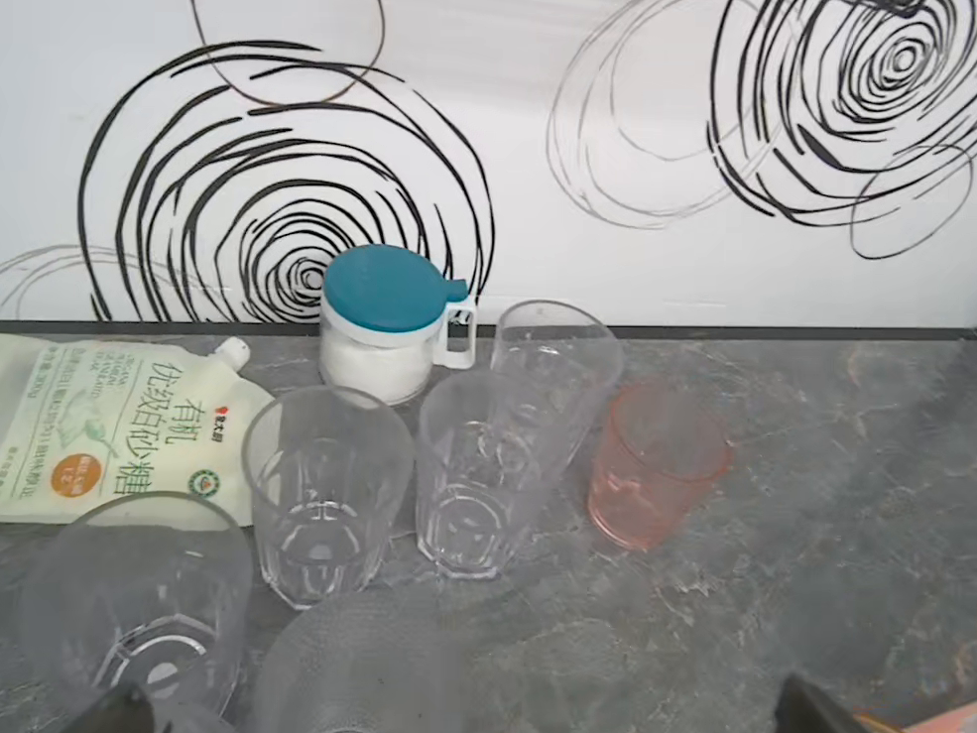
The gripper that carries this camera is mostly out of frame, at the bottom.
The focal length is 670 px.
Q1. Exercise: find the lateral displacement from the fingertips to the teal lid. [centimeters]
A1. left 4.7

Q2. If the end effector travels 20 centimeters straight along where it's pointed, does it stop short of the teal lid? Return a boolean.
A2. true

